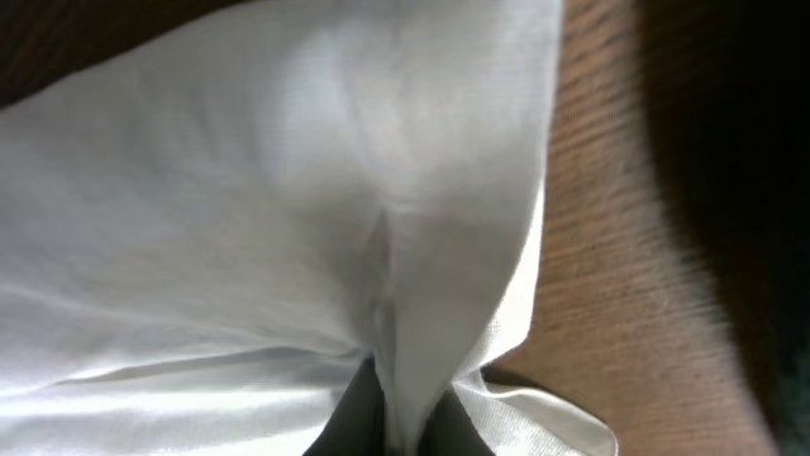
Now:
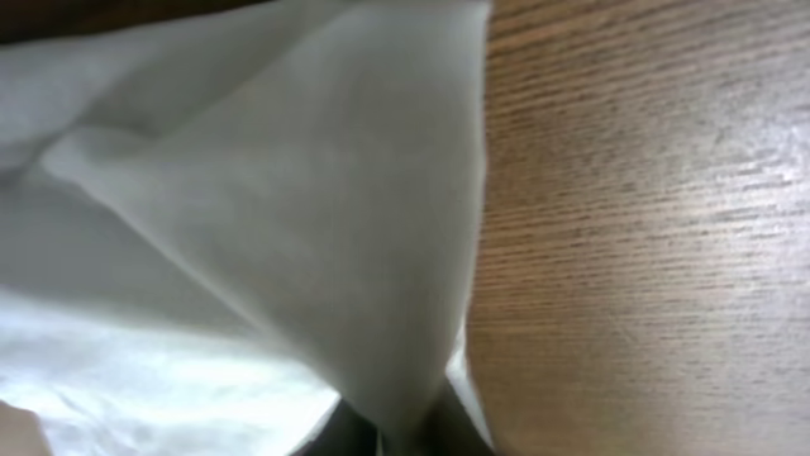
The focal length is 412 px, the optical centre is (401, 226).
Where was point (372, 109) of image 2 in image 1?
out of view
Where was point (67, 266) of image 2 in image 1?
out of view
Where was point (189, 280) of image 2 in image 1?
out of view
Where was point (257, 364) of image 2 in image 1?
out of view
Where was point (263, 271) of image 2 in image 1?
out of view
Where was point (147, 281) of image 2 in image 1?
out of view
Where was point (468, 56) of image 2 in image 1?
out of view
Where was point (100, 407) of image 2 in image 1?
out of view
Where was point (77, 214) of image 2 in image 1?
out of view
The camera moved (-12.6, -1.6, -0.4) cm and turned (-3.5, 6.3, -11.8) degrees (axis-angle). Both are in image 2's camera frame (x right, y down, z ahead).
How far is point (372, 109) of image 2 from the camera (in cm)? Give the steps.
In image 1: out of view, so can't triangulate
Estimated depth ≈ 8.5 cm
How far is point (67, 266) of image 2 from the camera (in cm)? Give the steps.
In image 1: out of view, so can't triangulate
Estimated depth ≈ 12.6 cm
